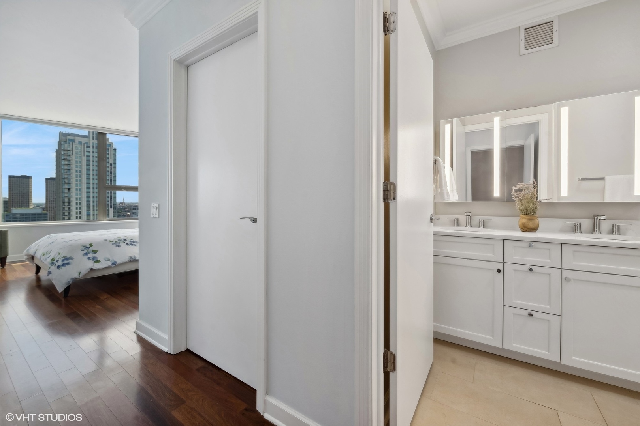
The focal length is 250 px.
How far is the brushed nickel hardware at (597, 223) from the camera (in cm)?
182.0
